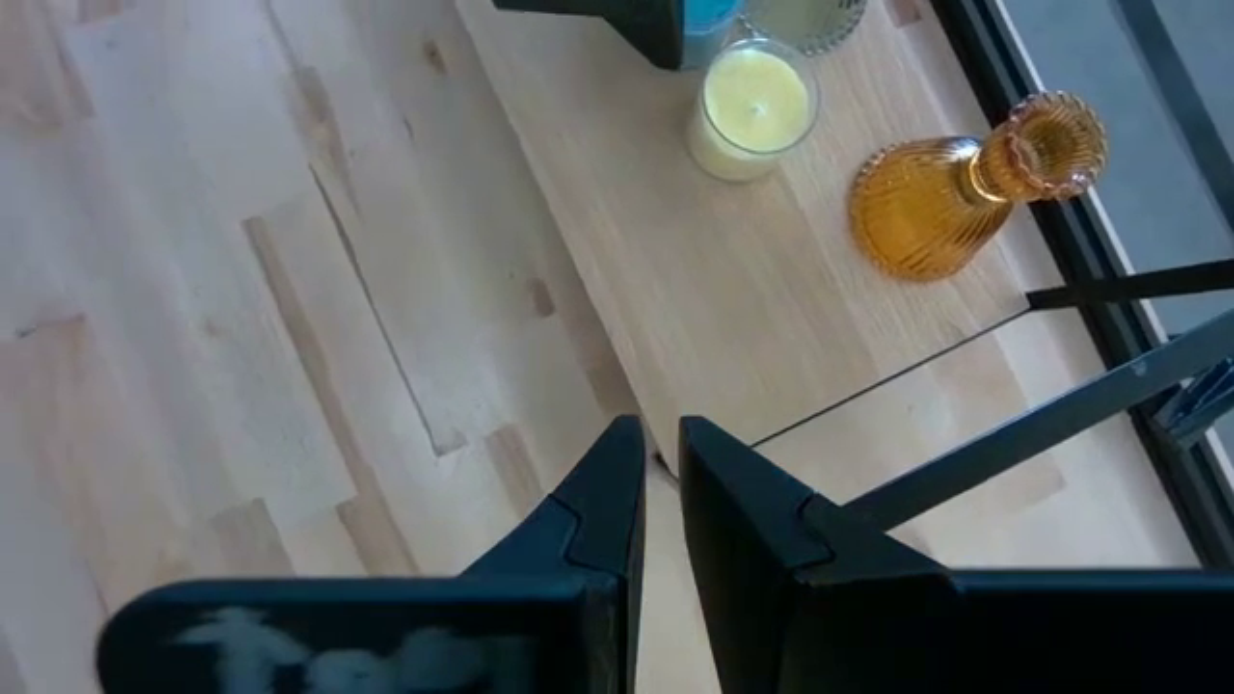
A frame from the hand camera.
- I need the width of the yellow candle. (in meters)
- 0.048 m
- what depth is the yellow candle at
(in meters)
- 0.265 m
